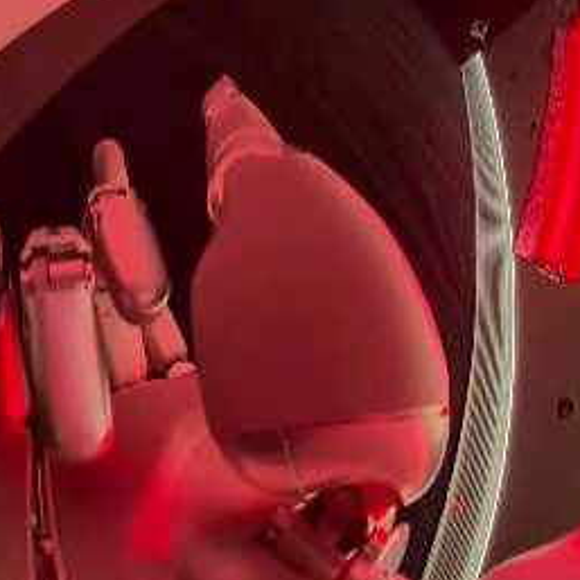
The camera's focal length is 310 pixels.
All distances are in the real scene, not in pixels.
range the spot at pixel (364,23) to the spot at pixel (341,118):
699 mm
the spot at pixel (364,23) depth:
1438 mm
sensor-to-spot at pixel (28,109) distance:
206 mm
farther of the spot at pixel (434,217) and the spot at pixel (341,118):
The spot at pixel (434,217)
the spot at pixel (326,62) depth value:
1180 mm
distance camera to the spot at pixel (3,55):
126 mm
